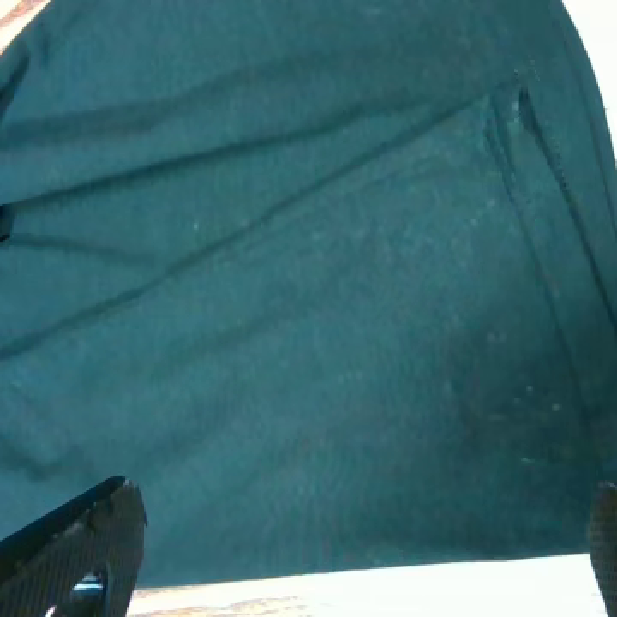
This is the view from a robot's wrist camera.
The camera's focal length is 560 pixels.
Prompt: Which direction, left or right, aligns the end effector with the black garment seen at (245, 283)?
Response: Left

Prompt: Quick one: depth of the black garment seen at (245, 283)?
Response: 24.3cm

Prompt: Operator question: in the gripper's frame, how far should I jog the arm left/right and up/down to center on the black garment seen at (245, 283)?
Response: Left: 5.3cm; down: 2.1cm

